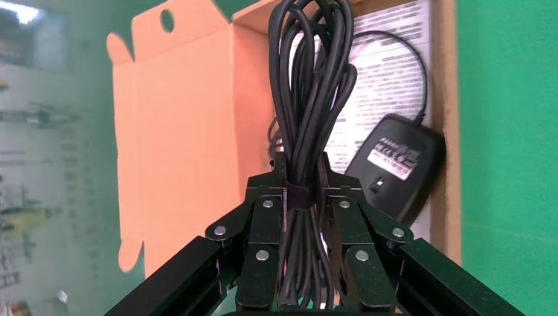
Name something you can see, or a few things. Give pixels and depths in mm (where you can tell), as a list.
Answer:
- white printed sheet [387,64]: 238 mm
- data cable [308,86]
- mouse [397,165]: 218 mm

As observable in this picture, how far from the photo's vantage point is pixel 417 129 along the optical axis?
0.703 ft

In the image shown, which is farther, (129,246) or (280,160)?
(129,246)

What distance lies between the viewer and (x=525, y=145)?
0.622ft

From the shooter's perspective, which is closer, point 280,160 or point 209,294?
point 209,294

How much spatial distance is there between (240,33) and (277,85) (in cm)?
17.3

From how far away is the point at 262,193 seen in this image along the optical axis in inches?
5.21

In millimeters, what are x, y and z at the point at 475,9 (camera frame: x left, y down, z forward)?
(-123, -93, 199)

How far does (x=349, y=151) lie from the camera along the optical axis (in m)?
0.267

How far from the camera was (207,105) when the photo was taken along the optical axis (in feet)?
1.048

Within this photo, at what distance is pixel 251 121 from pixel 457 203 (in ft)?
0.606

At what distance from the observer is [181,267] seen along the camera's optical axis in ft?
0.304

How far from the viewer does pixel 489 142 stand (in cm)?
20.1

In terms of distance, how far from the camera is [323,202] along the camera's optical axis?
134 mm

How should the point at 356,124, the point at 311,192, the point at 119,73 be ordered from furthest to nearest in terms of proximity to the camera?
the point at 119,73 → the point at 356,124 → the point at 311,192

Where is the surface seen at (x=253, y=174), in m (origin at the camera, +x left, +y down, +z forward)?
(0.024, 0.016, 0.310)

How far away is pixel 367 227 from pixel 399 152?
12.0cm

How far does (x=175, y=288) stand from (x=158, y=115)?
32.5 centimetres
